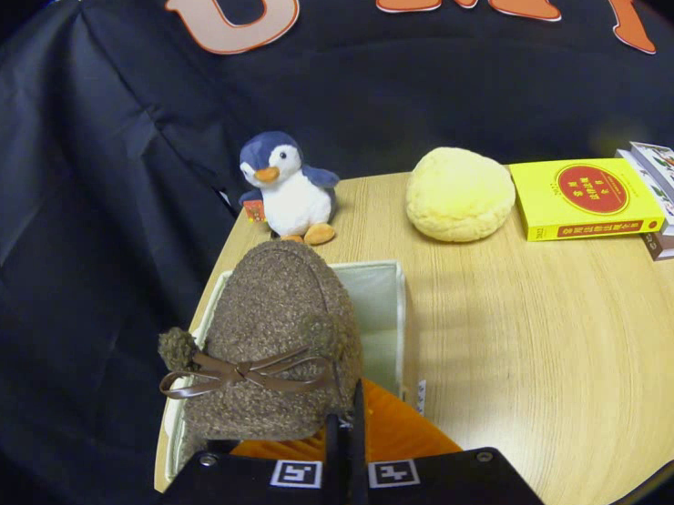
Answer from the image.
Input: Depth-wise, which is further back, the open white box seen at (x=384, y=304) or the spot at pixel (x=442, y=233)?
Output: spot at pixel (x=442, y=233)
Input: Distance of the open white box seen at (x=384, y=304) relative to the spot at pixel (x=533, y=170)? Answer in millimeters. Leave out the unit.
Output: 414
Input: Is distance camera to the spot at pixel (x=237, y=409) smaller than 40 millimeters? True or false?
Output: False
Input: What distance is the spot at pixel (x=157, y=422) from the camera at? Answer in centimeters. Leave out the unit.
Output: 61.5
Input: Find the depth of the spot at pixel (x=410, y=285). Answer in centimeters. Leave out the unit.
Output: 42.5
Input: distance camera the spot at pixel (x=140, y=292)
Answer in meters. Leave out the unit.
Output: 0.711
